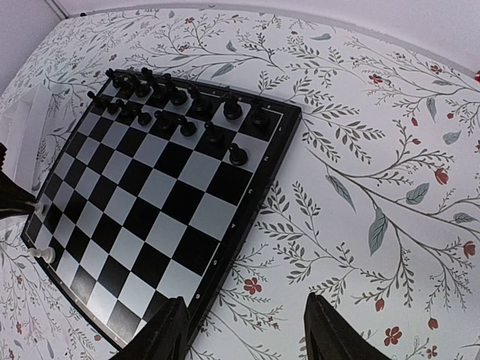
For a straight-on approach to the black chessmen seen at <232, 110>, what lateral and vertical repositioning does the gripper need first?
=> Left: 0.8 cm; up: 4.5 cm.
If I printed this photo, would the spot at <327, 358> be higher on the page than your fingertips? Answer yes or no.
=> No.
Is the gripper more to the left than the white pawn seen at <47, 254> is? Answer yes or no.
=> No.
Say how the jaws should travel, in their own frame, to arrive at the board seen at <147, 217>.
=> Left: 8.7 cm; down: 4.0 cm; forward: 12.4 cm.
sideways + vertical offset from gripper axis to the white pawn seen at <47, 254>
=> Left: 21.9 cm; down: 8.6 cm.
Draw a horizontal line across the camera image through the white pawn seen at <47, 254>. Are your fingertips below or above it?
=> Below.
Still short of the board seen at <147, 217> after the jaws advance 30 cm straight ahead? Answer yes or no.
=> No.
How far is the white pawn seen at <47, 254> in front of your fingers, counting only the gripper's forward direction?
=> 10.4 cm.
